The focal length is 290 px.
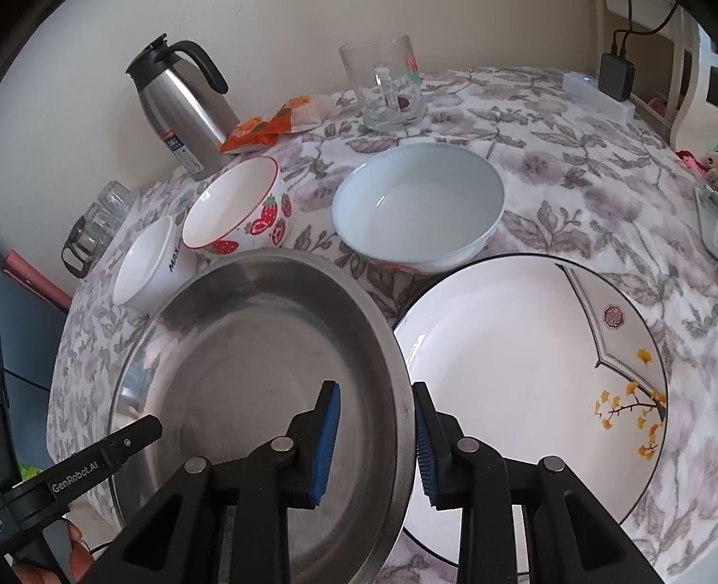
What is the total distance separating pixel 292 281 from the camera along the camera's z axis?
0.176 meters

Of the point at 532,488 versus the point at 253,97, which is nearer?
the point at 532,488

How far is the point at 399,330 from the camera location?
15.7 cm

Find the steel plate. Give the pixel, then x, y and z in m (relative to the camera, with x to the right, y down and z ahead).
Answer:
[250,358], at (-0.073, 0.044, 0.184)

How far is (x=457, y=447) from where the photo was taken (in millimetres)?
71

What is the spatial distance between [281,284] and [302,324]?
0.029 m

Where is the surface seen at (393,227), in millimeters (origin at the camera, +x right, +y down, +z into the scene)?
(24, -46, 205)

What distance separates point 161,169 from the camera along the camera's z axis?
0.552 metres

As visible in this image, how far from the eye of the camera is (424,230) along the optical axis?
195mm

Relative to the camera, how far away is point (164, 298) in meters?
0.260

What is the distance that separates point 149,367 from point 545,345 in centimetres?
29.6

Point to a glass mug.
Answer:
(388, 88)

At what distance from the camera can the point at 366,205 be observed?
0.211 metres

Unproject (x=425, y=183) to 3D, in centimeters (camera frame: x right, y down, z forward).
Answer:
(5.0, -8.3, 20.8)

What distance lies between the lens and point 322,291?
161mm

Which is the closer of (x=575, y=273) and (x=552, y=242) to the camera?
(x=575, y=273)

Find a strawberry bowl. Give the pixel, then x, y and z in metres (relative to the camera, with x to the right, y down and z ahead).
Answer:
(241, 206), at (-0.132, -0.097, 0.299)

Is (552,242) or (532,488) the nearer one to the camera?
(532,488)

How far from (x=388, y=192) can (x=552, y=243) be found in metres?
0.132

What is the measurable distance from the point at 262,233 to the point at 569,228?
25.1 cm

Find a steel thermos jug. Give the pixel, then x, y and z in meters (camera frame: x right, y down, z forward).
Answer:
(184,106), at (-0.269, -0.289, 0.321)

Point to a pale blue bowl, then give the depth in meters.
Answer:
[416, 211], 0.204 meters
